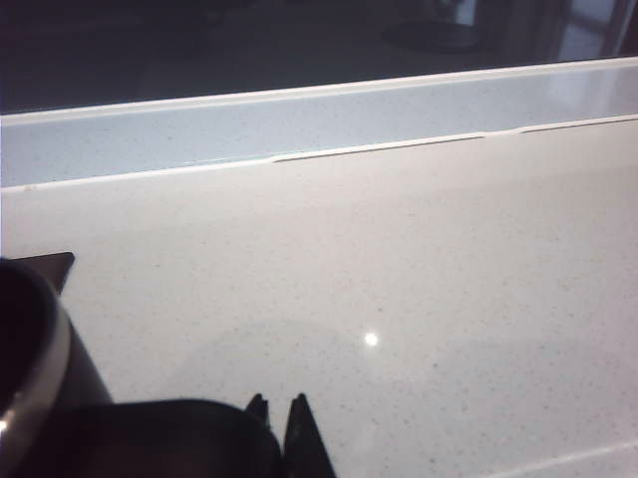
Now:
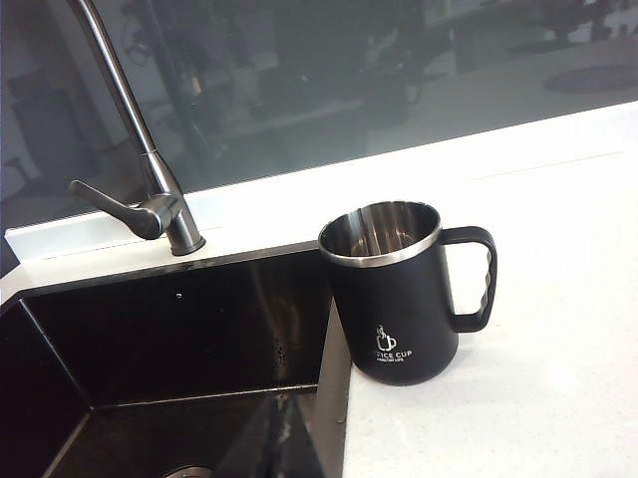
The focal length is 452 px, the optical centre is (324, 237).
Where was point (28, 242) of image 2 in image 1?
out of view
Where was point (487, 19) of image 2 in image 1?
out of view
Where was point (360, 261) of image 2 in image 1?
out of view
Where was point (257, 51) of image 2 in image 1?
out of view
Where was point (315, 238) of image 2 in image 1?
out of view
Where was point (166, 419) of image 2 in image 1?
out of view
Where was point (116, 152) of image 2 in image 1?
out of view
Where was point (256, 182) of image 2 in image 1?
out of view
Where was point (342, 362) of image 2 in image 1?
out of view
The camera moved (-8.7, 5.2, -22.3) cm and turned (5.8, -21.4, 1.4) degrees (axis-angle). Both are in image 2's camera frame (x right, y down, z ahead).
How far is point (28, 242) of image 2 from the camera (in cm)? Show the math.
Same point in image 1: out of view, so can't triangulate
Estimated depth ≈ 73.5 cm
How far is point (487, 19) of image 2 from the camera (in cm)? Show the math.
Same point in image 1: out of view, so can't triangulate
Estimated depth ≈ 53.0 cm
